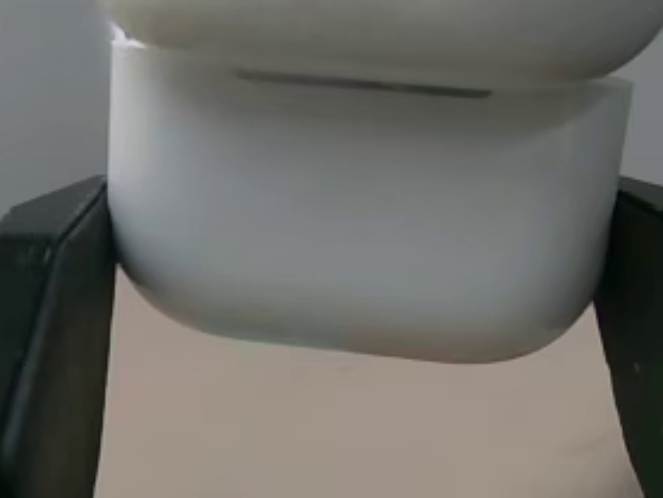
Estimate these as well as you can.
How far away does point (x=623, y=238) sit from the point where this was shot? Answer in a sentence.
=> The range from the camera to point (x=623, y=238) is 9.1 centimeters.
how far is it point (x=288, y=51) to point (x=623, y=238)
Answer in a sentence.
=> The estimated distance from point (x=623, y=238) to point (x=288, y=51) is 3.8 centimeters.
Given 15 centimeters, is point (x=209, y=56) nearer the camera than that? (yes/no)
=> Yes.
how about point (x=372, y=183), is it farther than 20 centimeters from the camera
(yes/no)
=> No.
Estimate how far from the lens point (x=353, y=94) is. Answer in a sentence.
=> The scene depth at point (x=353, y=94) is 8.3 centimeters.
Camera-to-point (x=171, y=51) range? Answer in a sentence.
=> Seen from the camera, point (x=171, y=51) lies at a depth of 8.1 centimeters.
